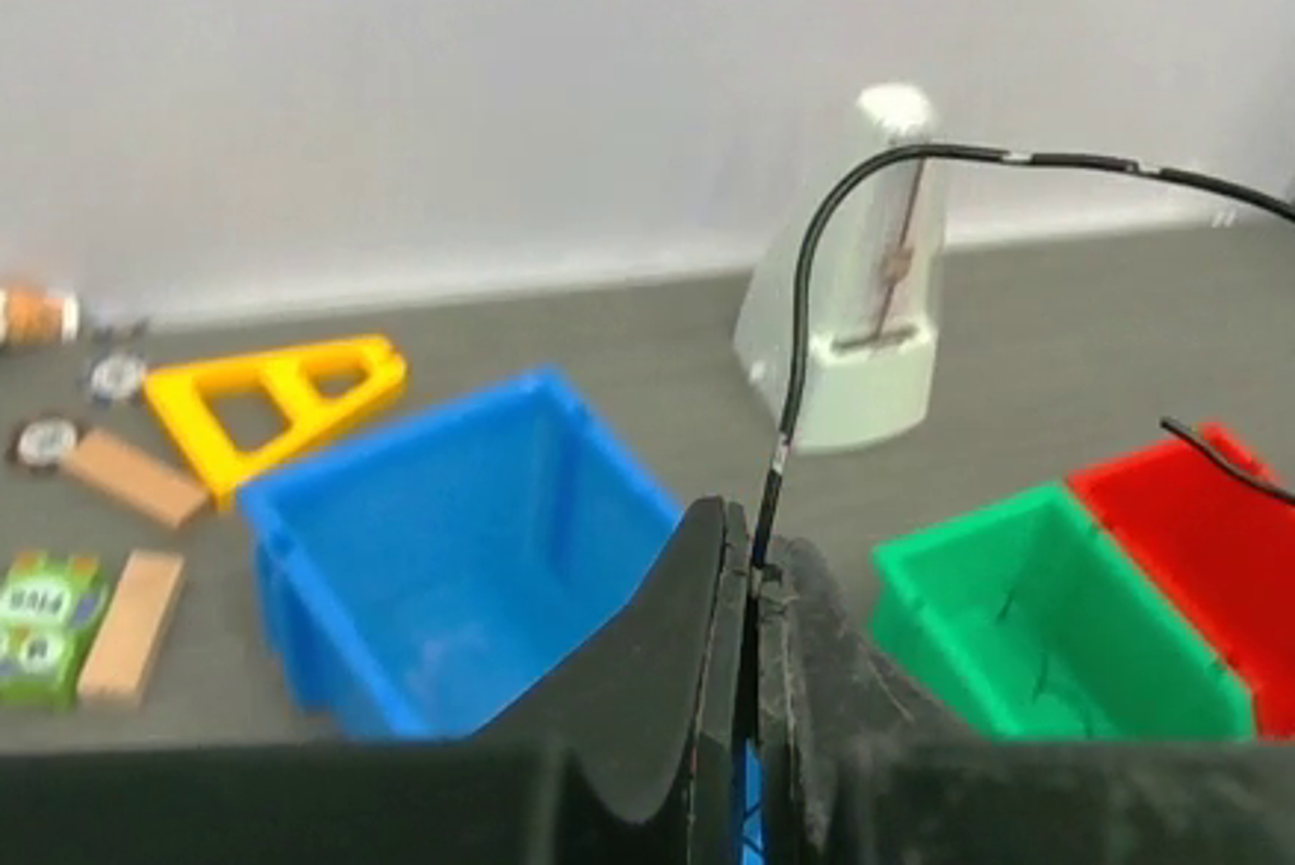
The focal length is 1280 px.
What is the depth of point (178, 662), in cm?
57.4
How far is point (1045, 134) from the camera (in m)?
0.91
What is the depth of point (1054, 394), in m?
0.82
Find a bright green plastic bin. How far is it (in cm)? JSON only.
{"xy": [1025, 621], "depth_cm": 67.7}
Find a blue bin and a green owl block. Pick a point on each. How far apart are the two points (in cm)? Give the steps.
Blue bin: at (461, 538), depth ≈ 61.3 cm
Green owl block: at (45, 600), depth ≈ 56.4 cm
Offset across the image ≈ 17.6 cm
Depth offset = 61.3 − 56.4 = 4.9 cm
Total distance = √(offset across the image² + depth offset²) = √(17.6² + 4.9²) = 18.3 cm
